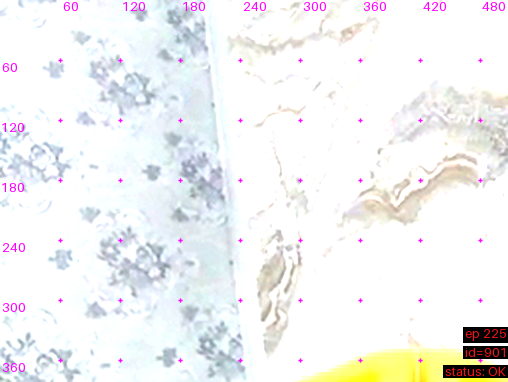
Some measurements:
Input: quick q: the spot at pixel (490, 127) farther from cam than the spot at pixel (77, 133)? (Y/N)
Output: N
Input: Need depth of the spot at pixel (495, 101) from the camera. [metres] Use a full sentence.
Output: Seen from the camera, the spot at pixel (495, 101) lies at a depth of 0.344 metres.
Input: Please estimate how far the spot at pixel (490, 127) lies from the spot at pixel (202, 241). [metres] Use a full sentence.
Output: The distance separating the spot at pixel (490, 127) and the spot at pixel (202, 241) is roughly 0.241 metres.
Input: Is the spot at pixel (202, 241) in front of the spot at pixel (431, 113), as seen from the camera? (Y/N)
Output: N
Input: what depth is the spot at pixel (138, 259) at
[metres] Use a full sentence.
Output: Relative to the camera, the spot at pixel (138, 259) sits at a depth of 0.494 metres.
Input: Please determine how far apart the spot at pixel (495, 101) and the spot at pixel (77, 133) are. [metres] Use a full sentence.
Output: The spot at pixel (495, 101) and the spot at pixel (77, 133) are 0.260 metres apart.
